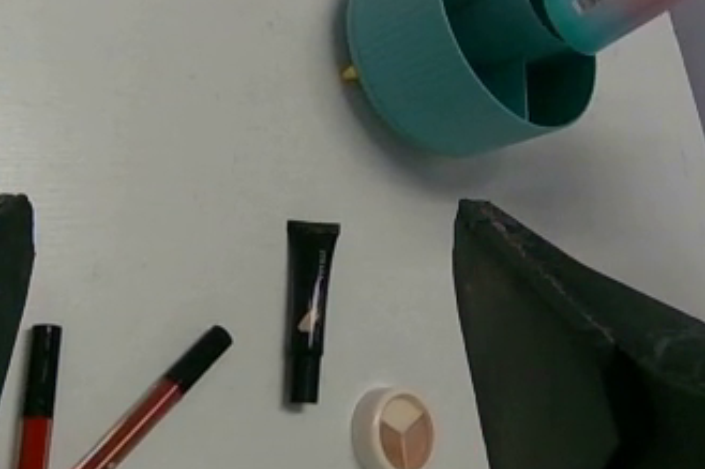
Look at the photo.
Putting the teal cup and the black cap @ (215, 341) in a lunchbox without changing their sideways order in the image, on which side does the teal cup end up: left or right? right
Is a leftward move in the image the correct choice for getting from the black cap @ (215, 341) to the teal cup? no
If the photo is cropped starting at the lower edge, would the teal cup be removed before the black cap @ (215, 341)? no
